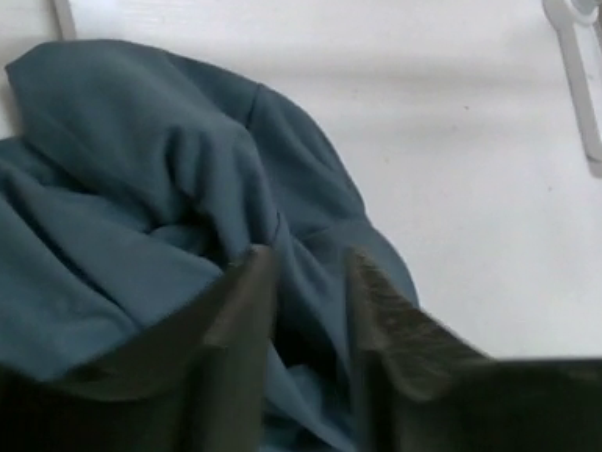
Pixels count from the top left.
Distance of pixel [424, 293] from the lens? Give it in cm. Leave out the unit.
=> 46.0
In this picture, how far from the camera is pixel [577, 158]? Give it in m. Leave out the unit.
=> 0.604
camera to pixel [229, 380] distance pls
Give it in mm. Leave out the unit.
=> 97
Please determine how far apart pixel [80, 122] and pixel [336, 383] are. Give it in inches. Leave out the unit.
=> 7.4
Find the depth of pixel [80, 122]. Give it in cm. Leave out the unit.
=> 31.8
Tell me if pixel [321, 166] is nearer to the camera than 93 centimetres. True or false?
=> true
